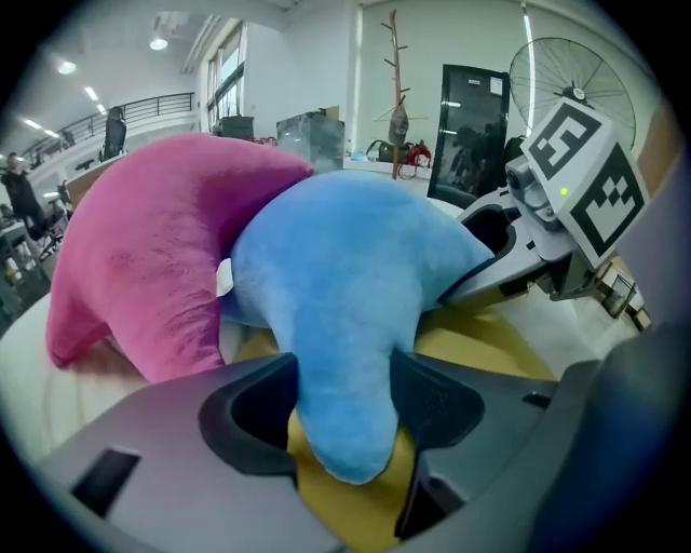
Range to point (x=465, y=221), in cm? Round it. Approximately 16 centimeters
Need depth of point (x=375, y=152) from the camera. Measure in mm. Approximately 1439 millimeters
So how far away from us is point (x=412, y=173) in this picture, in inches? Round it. Approximately 51 inches
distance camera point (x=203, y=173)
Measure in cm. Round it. Approximately 10 centimeters
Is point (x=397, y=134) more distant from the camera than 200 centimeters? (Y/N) N
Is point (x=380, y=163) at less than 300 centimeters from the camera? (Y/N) Y
